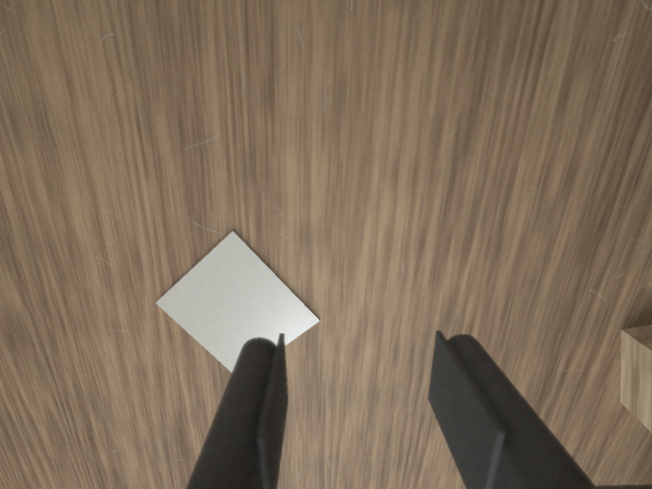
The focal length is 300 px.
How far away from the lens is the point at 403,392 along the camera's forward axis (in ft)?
0.794

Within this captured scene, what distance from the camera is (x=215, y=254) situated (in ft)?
0.707

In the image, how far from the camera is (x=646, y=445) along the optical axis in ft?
0.775

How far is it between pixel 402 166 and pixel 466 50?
68 millimetres

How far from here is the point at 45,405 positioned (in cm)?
28.7

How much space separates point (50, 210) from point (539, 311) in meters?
0.358

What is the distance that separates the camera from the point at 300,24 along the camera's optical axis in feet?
0.550

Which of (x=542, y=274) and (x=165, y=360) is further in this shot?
(x=165, y=360)

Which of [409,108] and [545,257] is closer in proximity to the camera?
[409,108]

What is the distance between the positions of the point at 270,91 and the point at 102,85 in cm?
10.7

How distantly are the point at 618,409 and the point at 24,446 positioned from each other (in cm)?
54.6

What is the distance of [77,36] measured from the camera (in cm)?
18.0

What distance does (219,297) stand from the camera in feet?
0.745

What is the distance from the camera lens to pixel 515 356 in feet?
0.727

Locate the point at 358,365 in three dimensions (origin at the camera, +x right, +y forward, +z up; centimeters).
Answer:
(2.5, 23.8, -9.6)

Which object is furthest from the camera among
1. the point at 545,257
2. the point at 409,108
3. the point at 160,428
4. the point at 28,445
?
the point at 28,445

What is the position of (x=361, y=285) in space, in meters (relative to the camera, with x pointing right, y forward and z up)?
(0.025, 0.215, -0.030)

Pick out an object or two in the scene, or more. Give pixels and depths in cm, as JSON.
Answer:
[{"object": "tile", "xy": [235, 302], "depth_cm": 22.7}]
